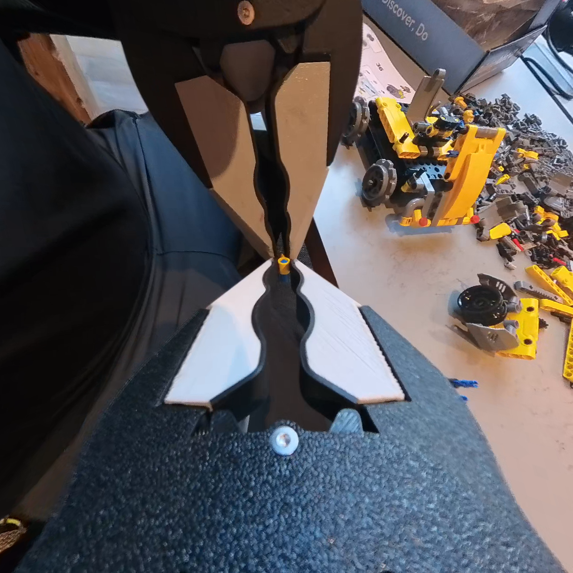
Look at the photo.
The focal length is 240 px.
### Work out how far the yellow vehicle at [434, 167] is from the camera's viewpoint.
238 millimeters.

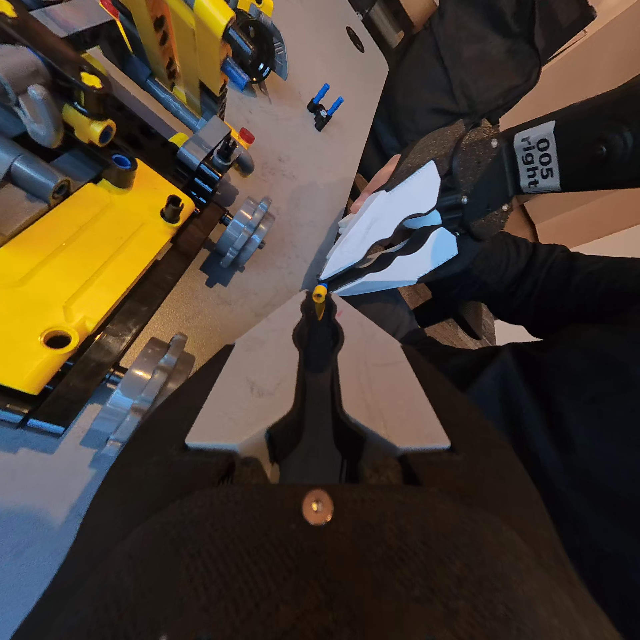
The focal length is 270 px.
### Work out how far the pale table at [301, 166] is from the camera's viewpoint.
208 millimeters.

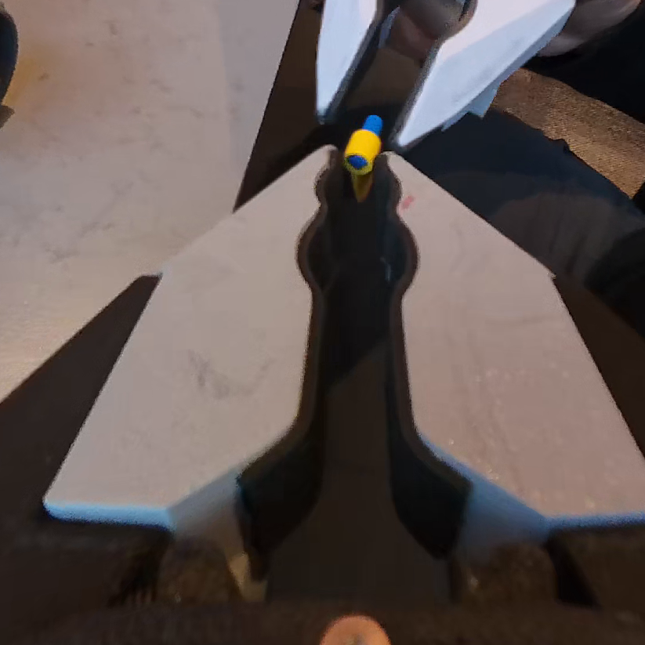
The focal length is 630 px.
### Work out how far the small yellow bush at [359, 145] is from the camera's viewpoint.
134 millimeters.

